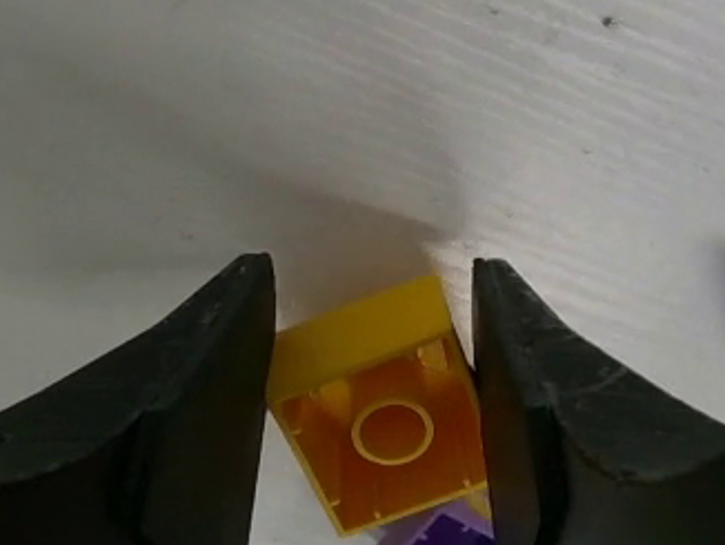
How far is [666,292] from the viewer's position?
0.556 ft

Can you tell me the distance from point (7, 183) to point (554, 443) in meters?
0.11

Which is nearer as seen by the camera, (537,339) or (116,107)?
(537,339)

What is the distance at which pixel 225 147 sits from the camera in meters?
0.15

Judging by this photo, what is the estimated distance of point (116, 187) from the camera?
0.487 ft

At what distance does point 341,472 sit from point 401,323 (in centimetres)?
2.9

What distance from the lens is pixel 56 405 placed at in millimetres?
88

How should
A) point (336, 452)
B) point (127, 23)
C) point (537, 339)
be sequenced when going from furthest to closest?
point (336, 452), point (127, 23), point (537, 339)

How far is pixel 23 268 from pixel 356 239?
0.190 ft

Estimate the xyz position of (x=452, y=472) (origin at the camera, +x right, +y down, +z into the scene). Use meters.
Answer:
(0.015, 0.033, 0.151)

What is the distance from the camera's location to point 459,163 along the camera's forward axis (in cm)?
15.2

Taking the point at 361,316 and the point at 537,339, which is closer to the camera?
the point at 537,339

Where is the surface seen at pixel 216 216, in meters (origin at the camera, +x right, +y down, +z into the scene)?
(-0.025, -0.010, 0.153)

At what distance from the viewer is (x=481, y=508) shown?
0.544 feet

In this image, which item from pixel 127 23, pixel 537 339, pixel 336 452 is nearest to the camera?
pixel 537 339

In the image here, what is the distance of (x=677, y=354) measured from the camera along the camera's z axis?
177 mm

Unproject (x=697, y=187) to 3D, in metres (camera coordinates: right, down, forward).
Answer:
(0.063, -0.016, 0.159)

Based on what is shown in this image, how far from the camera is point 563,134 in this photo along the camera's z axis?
0.15 metres

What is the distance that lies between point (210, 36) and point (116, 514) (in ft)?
0.29

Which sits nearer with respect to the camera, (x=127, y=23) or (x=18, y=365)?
(x=127, y=23)

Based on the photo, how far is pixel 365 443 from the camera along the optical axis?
0.492ft

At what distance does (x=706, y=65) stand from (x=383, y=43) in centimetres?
5.8

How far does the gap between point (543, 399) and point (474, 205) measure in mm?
75
